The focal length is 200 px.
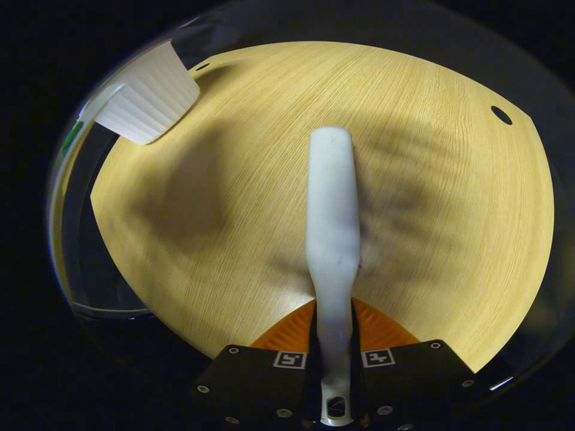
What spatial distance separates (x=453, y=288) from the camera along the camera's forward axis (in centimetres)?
11.2

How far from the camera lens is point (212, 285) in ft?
0.572

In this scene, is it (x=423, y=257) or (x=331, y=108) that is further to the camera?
(x=331, y=108)

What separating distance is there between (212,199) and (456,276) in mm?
255

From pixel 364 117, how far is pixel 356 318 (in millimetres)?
207

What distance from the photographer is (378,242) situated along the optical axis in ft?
0.468

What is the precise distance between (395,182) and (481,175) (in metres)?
0.109

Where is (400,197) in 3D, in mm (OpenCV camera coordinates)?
(96, -18, 143)

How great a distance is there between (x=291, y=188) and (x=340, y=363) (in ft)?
0.519

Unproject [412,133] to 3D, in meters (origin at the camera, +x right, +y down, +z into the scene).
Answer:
(0.123, -0.100, 0.149)

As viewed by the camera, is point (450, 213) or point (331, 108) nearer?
point (450, 213)

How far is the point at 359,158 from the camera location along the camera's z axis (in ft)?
0.522

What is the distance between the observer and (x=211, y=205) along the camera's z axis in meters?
0.190

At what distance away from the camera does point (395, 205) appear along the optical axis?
0.143 meters

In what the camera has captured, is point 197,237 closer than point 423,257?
No

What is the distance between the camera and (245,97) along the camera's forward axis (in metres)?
0.217

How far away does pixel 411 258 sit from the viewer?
0.430 feet

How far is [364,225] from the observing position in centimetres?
14.8

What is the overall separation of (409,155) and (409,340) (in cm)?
17.3

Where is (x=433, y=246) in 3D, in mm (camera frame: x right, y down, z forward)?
(123, 31, 127)

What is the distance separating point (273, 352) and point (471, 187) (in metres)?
0.224
